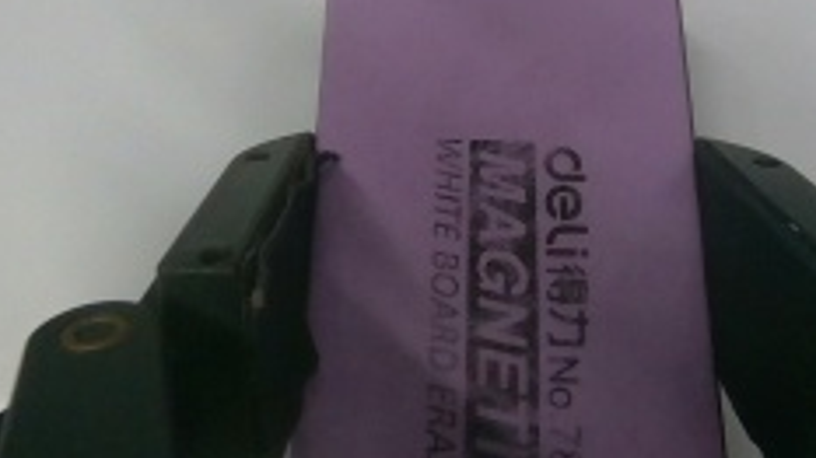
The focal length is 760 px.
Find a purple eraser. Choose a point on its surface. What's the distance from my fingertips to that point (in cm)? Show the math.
Where the fingertips would meet: pixel (486, 201), depth ≈ 11.2 cm
Purple eraser: pixel (506, 445), depth ≈ 7.9 cm
Ahead = object depth − fingertip depth = 7.9 − 11.2 = -3.3 cm
Right of the fingertips ≈ 0.0 cm
Down from the fingertips ≈ 2.4 cm
Total distance = √(ahead² + right² + down²) = √((-3.3)² + 0.0² + 2.4²) = 4.1 cm
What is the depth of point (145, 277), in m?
0.124
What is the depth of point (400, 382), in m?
0.082
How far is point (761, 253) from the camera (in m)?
0.075
